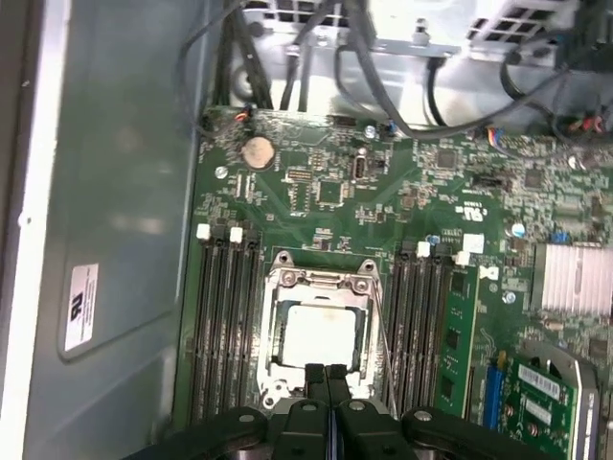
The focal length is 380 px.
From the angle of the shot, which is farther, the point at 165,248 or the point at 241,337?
the point at 241,337

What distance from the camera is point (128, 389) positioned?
0.620ft

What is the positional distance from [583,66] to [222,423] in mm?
234

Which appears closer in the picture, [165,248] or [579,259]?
[165,248]

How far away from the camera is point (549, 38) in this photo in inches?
9.34

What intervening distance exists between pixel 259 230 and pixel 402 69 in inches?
5.83

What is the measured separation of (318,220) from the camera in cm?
24.8

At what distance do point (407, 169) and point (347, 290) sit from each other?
88 mm

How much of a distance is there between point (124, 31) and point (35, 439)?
15.0 centimetres

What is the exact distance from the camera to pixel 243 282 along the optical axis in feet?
0.811

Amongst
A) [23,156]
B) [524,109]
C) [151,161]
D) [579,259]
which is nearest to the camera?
[23,156]

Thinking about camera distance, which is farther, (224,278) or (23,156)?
(224,278)

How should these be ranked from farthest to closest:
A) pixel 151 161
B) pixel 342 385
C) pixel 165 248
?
pixel 165 248 → pixel 151 161 → pixel 342 385

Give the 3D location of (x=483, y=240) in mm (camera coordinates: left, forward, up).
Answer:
(-117, 246, -4)

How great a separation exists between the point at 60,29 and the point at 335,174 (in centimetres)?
17.1

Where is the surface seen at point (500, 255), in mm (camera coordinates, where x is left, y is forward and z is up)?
(-128, 246, -14)

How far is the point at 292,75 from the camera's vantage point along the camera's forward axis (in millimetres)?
264

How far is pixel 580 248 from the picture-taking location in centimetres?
23.8

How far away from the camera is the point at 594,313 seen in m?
0.241

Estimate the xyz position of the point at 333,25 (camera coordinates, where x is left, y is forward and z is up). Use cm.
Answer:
(-2.0, 25.5, 14.1)

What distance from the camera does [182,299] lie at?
250 mm

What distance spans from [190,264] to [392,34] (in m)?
0.177

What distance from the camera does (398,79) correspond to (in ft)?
0.855
